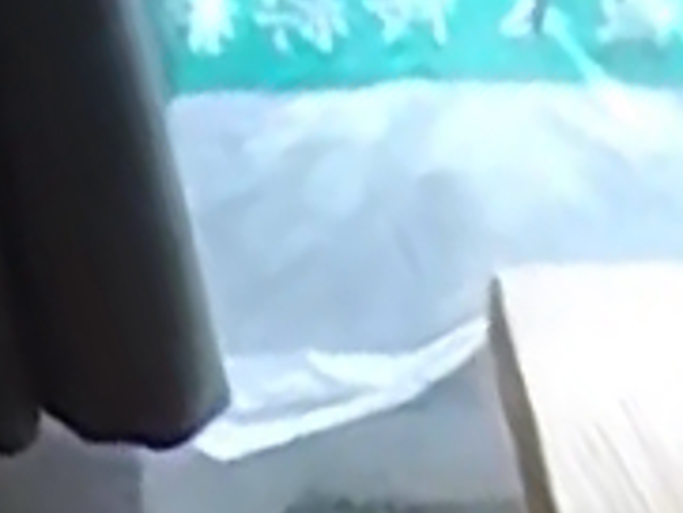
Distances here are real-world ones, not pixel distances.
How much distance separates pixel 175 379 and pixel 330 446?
1.527 ft

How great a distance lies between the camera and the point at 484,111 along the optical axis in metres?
1.14

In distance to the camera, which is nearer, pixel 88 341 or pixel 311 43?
pixel 88 341

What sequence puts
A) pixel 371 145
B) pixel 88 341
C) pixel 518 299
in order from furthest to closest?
pixel 371 145, pixel 88 341, pixel 518 299

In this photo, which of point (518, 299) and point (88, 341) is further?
point (88, 341)

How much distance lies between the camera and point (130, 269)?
0.65 m

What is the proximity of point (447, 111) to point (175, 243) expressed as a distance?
0.47m

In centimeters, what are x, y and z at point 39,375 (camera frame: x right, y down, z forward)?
(-9.4, 3.7, 67.8)

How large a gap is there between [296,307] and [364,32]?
181 millimetres

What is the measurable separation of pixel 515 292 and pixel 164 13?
607 millimetres

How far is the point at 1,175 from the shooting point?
666 millimetres

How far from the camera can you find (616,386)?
625 mm

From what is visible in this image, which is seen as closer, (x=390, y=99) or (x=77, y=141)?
(x=77, y=141)

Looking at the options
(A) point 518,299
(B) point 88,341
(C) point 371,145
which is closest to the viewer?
(A) point 518,299

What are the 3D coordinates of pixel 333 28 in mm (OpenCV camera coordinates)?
(-4, -125, 1181)

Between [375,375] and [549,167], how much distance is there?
151mm

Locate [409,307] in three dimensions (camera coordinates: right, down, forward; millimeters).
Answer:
(36, 27, 1128)

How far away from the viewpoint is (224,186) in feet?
3.63

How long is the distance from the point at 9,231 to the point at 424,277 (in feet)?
1.57

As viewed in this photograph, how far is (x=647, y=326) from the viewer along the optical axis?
0.63 meters

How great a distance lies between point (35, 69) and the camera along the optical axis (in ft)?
2.13

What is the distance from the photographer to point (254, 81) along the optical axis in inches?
45.77

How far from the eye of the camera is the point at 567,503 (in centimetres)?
53.4
